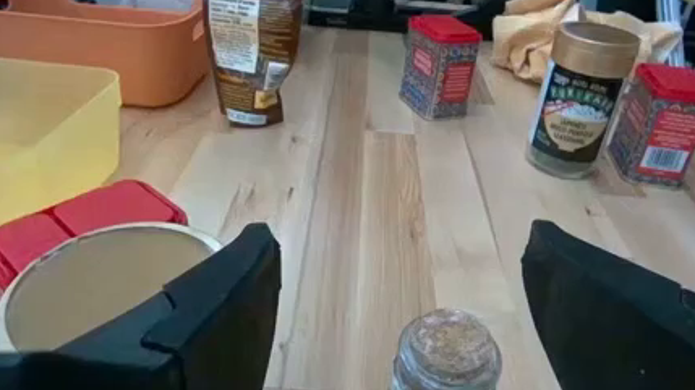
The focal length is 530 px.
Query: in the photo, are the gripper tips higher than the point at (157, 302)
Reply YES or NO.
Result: YES.
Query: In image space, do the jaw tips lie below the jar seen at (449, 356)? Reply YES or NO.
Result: NO.
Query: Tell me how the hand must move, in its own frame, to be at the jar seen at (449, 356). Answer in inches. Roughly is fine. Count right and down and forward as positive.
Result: (1, 3, 2)
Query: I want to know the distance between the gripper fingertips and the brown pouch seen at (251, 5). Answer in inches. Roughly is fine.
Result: 14
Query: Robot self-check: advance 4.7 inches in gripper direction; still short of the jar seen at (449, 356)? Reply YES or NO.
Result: NO.
